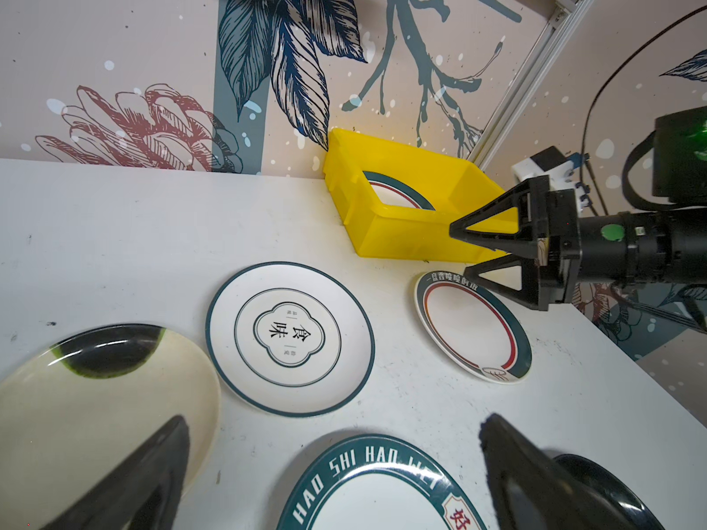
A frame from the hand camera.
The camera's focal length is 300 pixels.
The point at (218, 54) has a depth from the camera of 16.1 inches.
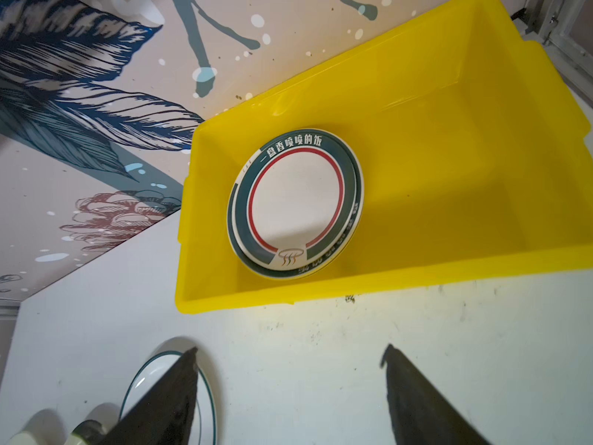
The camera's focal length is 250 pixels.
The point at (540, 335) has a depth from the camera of 8.6 inches.
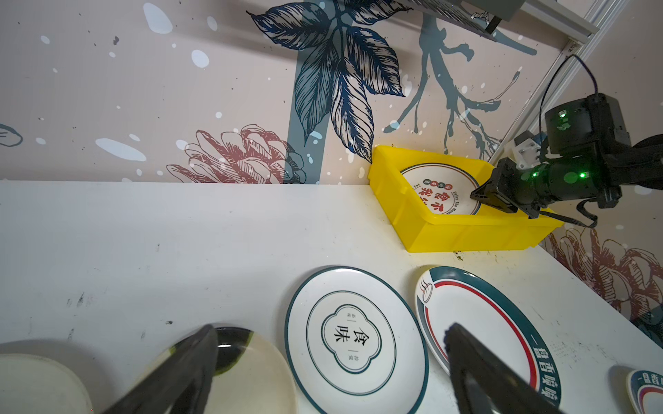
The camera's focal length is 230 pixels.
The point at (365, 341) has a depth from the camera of 11.8 inches.
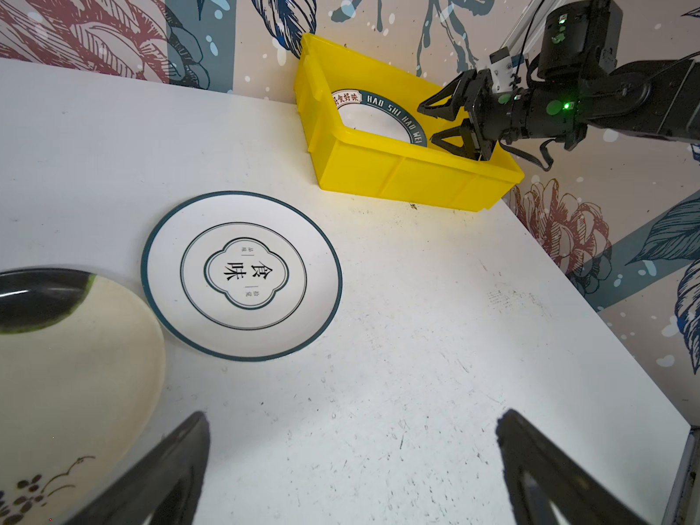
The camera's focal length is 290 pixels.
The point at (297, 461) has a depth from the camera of 9.0 inches.
